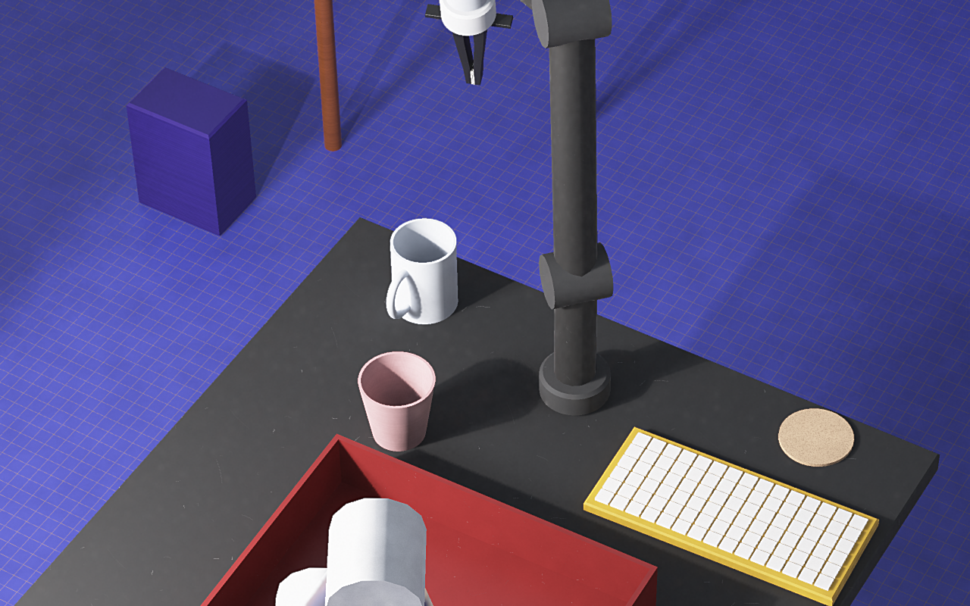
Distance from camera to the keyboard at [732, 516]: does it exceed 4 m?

No.

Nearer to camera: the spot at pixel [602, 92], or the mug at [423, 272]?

The mug at [423, 272].

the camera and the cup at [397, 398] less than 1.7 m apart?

No.

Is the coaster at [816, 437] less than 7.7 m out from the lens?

Yes.

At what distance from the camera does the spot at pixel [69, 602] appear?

Approx. 3.25 m.

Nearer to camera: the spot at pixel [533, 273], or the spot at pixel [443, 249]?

The spot at pixel [443, 249].

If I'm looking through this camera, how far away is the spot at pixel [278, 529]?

Approx. 3.25 m.

